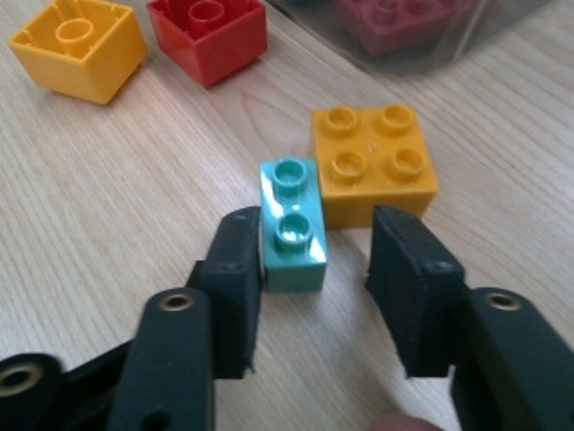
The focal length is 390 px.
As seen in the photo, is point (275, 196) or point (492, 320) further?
point (275, 196)

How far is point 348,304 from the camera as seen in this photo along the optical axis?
0.107m

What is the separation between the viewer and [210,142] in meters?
0.136

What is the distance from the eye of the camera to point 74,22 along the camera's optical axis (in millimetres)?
137

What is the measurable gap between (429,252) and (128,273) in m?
0.083

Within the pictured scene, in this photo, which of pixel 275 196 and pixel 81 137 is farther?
pixel 81 137

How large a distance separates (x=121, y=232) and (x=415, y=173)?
87mm

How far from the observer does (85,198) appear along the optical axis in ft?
0.411

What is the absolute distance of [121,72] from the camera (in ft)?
0.468

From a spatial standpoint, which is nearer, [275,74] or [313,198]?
[313,198]

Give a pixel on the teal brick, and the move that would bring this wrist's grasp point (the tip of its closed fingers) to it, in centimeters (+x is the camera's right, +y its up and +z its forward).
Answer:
(291, 223), offset (-0.7, 0.5, -2.3)

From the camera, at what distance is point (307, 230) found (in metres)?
0.087

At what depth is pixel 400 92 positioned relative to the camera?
147 mm

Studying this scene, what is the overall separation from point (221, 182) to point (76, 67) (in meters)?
0.061

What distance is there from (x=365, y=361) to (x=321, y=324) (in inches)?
0.56

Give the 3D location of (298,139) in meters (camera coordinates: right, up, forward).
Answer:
(0.004, 0.027, 0.136)

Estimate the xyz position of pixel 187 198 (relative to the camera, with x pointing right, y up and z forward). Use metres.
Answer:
(-0.032, 0.005, 0.125)

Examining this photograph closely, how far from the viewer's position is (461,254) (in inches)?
4.50
